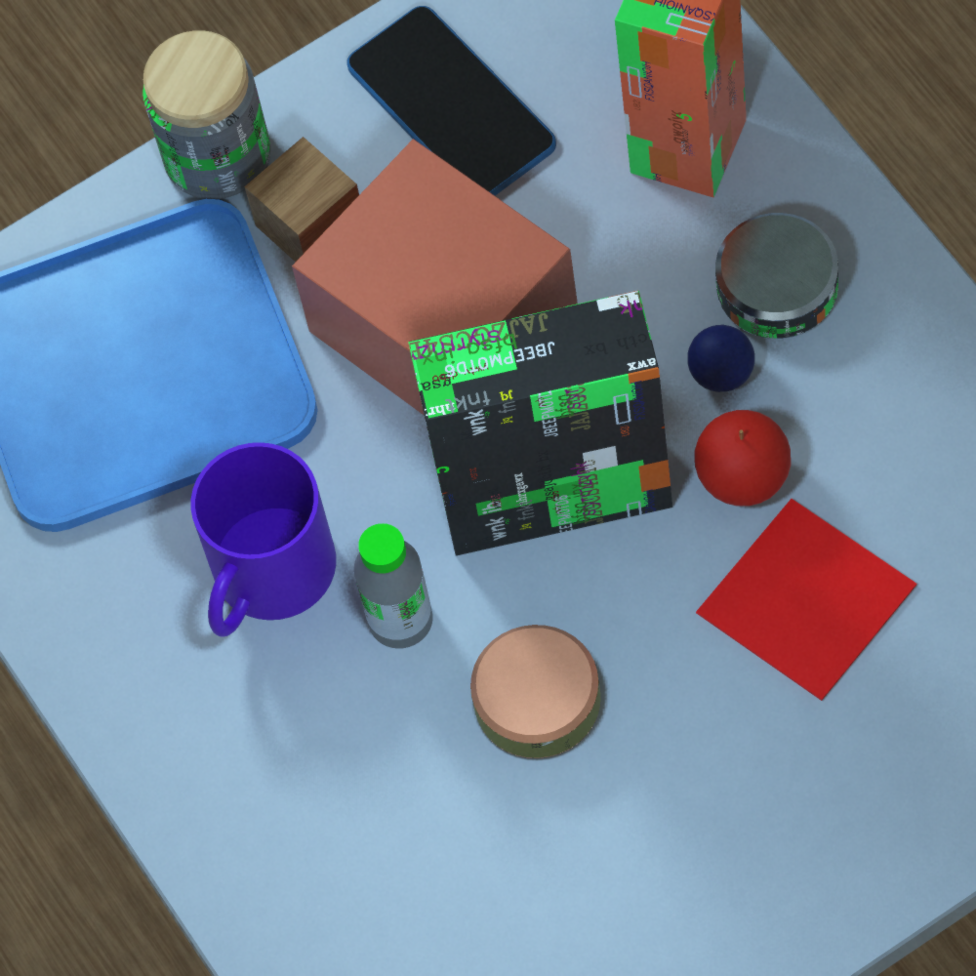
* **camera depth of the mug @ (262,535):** 2.8 m
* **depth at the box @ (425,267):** 2.7 m
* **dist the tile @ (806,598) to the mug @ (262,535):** 0.4 m
